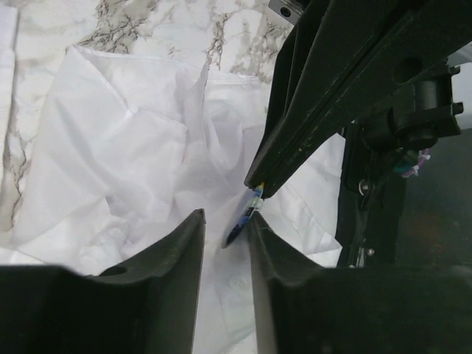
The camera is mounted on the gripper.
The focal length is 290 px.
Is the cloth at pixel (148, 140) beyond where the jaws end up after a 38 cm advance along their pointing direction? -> no
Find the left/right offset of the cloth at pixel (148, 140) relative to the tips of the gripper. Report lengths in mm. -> It comes to 92 mm to the left.
